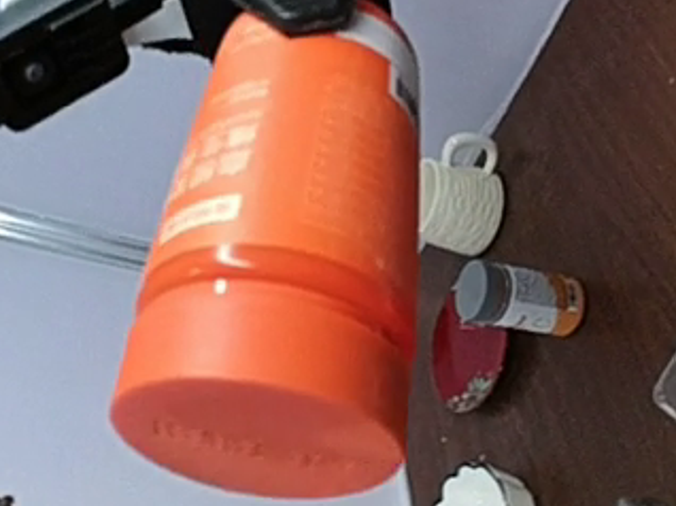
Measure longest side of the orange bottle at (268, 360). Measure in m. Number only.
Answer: 0.093
